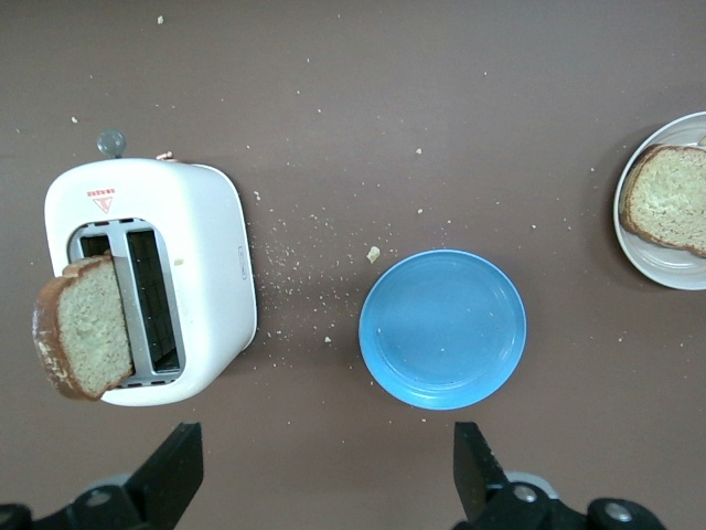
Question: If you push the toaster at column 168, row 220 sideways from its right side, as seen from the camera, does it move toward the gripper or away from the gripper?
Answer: away from the gripper

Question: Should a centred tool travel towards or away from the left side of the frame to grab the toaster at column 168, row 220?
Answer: towards

